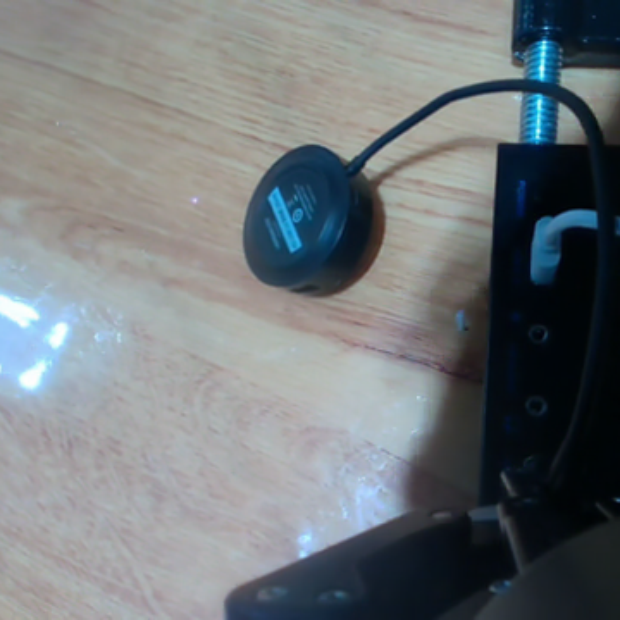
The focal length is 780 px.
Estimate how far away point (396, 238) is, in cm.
33.8
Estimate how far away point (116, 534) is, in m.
0.325
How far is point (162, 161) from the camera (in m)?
0.360
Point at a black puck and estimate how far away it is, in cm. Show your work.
Pixel: (309, 214)
Opposite edges: (293, 289), (328, 151)
Span in the image = sqrt((328 - 293)^2 + (289 - 151)^2) = 142 px
Physical span ≈ 5.7 cm
Distance = focal length * physical span / span in the image = 780 * 5.7 / 142 = 31.3 cm
